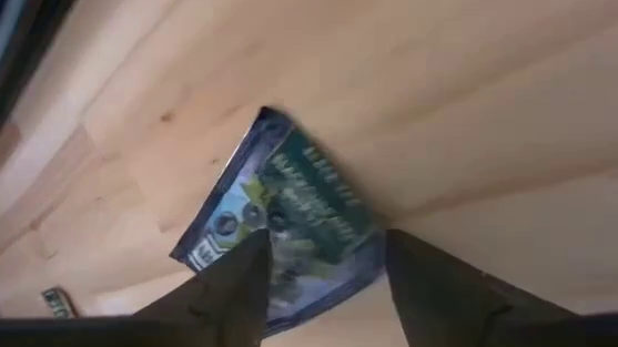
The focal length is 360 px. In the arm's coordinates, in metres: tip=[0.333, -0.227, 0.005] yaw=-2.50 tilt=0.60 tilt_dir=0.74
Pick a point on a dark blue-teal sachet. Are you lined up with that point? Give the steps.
Dark blue-teal sachet: at (281, 218)
Spot straight below the gripper: (339, 238)
Offset right in the image ≈ -0.021 m
Offset up in the image ≈ 0.002 m
Image right, in the arm's axes = (cos(yaw), sin(yaw)) = (cos(-2.50), sin(-2.50)) = (-0.801, -0.598)
Image up, in the arm's axes = (-sin(yaw), cos(yaw)) = (0.598, -0.801)
Move = offset right · image right + offset up · image up = -0.021 · (-0.801, -0.598) + 0.002 · (0.598, -0.801) = (0.018, 0.011) m
New position = tip + move = (0.333, -0.227) + (0.018, 0.011) = (0.351, -0.216) m
Distance to move = √(0.018² + 0.011²) = 0.021 m
Lined up (within 0.02 m)? 0.021 ≥ 0.02, so no
